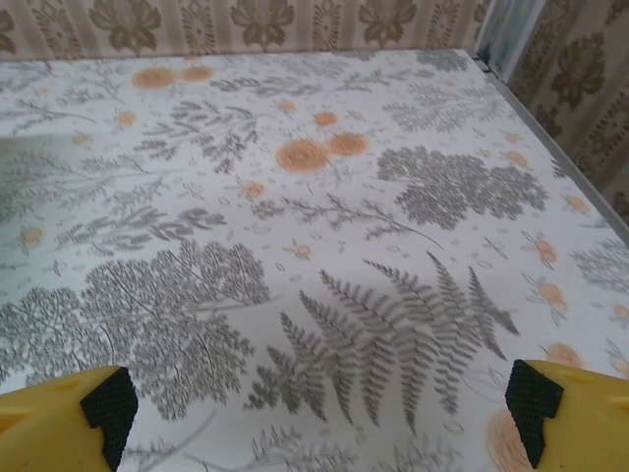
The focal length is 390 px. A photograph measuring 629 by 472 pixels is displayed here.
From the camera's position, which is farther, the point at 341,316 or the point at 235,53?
the point at 235,53

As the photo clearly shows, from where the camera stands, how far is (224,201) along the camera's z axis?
0.272m

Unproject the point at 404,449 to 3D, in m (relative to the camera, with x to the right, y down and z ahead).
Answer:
(0.041, 0.101, 0.179)

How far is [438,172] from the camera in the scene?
303mm

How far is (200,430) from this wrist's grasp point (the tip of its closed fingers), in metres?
0.118

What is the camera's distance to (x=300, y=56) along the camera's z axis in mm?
405

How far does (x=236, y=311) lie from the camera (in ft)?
0.721

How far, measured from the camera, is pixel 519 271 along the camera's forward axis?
0.246m

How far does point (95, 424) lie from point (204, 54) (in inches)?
17.04

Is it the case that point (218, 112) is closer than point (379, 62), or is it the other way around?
point (218, 112)

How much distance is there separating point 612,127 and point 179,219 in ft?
1.236

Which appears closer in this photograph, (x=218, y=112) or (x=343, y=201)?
(x=343, y=201)

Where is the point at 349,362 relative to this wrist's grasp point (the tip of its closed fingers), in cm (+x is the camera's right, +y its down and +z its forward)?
(1.6, 3.2, 11.1)

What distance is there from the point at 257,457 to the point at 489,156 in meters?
0.280

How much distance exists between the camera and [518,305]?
23.1cm

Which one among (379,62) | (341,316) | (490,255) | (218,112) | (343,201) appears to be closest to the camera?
(341,316)

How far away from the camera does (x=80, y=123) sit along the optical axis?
318 millimetres

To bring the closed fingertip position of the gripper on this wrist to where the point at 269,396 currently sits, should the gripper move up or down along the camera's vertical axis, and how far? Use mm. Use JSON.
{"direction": "down", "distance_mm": 45}

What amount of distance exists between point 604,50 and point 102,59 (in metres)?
0.476

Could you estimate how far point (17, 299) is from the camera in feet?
0.710

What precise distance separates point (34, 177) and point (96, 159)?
0.043 m

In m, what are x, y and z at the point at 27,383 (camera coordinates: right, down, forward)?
(-0.145, 0.073, 0.189)

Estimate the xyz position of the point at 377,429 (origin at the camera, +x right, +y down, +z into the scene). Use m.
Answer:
(0.029, 0.093, 0.184)

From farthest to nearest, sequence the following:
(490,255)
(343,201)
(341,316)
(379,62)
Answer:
1. (379,62)
2. (343,201)
3. (490,255)
4. (341,316)

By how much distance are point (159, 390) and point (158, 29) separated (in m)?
0.370

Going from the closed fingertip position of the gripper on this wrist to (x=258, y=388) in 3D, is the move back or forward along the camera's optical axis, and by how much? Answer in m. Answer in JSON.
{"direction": "forward", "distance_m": 0.100}

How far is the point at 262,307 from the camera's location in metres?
0.222
